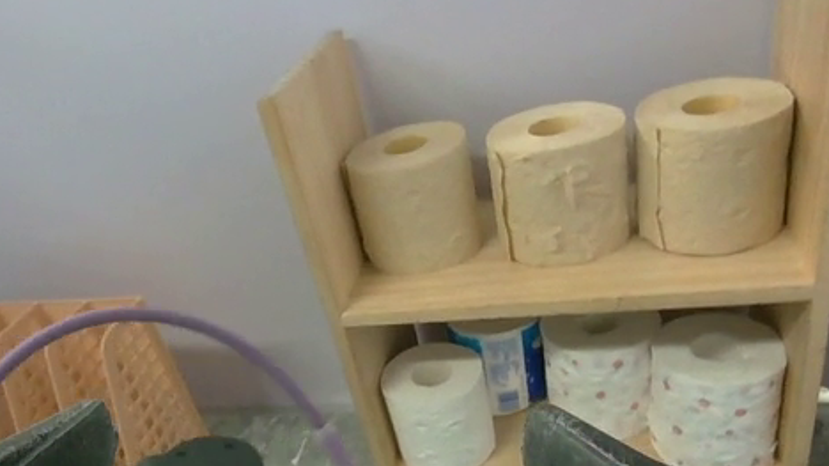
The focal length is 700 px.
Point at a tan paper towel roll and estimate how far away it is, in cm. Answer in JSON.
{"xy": [714, 135], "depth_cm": 51.0}
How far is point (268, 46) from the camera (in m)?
0.716
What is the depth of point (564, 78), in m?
0.663
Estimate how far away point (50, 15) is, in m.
0.755
